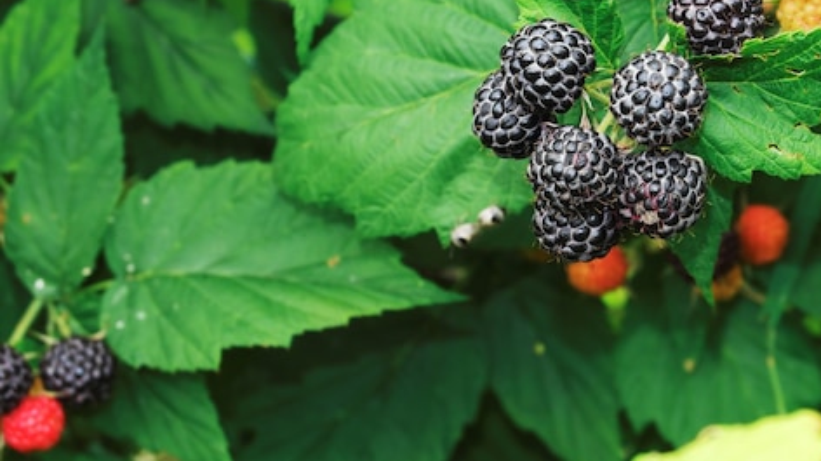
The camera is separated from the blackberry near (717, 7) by 28.7 centimetres.
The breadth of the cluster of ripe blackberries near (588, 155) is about 3.3 centimetres.
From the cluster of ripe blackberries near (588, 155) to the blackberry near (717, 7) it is 3.0 centimetres.
